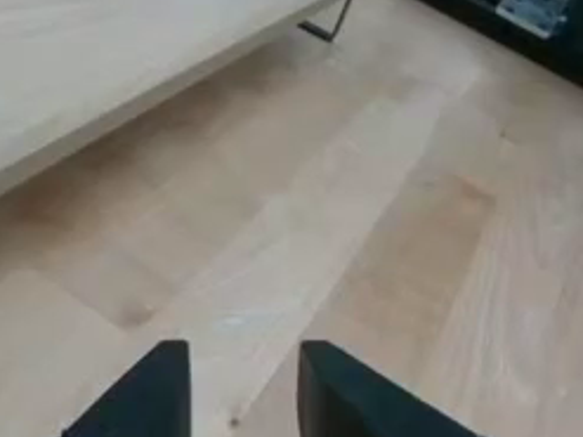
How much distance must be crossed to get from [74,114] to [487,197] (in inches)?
10.54

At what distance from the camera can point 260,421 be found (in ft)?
0.84

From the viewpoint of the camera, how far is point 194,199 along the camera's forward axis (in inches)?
13.31

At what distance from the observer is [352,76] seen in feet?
1.70

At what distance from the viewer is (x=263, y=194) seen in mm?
364

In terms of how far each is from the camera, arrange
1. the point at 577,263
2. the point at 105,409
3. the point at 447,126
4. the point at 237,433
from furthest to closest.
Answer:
the point at 447,126 > the point at 577,263 > the point at 237,433 > the point at 105,409

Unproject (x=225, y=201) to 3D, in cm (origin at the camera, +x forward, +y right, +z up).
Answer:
(34.6, -3.1, 0.7)

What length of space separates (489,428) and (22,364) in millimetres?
178

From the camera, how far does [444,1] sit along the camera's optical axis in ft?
2.37

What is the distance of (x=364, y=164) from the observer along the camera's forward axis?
0.43 m

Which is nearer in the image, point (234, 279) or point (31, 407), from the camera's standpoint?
point (31, 407)

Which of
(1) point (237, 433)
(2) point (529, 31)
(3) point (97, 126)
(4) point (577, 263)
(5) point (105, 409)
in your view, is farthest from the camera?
(2) point (529, 31)

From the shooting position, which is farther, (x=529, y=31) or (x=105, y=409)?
(x=529, y=31)

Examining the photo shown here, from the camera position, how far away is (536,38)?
705 mm

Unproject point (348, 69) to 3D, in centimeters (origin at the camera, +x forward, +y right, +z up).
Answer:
(52.7, 3.5, 9.9)

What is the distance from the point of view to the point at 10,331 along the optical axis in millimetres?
239

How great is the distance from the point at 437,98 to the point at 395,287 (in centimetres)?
23.5

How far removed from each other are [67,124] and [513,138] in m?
0.36

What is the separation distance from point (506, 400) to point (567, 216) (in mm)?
193

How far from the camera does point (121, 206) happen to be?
313 millimetres

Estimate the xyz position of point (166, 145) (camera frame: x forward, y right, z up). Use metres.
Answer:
(0.363, -0.061, 0.035)

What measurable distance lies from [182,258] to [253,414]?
7.5cm

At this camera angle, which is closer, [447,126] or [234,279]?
[234,279]
